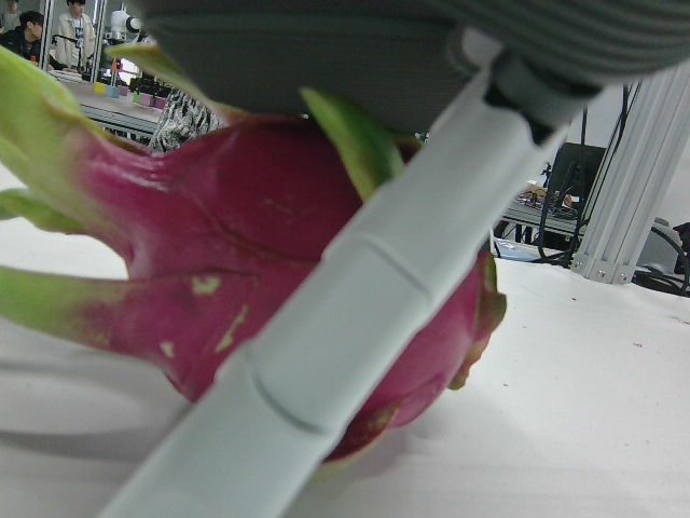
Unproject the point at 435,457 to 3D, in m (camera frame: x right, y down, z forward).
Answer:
(0.031, 0.070, 0.173)

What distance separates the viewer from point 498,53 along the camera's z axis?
0.069 meters

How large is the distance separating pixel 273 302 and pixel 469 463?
113 mm

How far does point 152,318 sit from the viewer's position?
0.110 meters

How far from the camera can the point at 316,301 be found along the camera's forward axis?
0.070 metres

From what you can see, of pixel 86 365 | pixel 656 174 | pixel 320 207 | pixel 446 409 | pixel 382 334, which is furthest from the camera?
pixel 656 174

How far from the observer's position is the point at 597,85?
68 mm

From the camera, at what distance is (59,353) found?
177 mm

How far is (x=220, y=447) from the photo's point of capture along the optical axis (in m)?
0.067

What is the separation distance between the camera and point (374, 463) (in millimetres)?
161

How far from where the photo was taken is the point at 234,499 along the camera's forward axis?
6.6cm

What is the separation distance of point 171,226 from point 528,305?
13.92 inches

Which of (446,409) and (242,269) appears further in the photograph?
(446,409)

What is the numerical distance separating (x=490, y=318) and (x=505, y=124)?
0.075 m

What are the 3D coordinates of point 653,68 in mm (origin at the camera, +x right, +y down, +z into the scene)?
(41, -25, 66)

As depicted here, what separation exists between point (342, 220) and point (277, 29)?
0.038 meters

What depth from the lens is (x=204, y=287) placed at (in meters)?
0.106

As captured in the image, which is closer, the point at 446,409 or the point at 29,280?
the point at 29,280

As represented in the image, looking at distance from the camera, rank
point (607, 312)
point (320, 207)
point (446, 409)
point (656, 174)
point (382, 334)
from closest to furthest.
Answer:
point (382, 334) → point (320, 207) → point (446, 409) → point (607, 312) → point (656, 174)

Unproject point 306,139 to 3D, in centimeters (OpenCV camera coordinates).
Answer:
(-0.8, -2.4, 10.3)

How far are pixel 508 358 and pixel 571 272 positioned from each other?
371mm

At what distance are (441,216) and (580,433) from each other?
19.2cm

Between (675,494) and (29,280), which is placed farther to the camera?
(675,494)
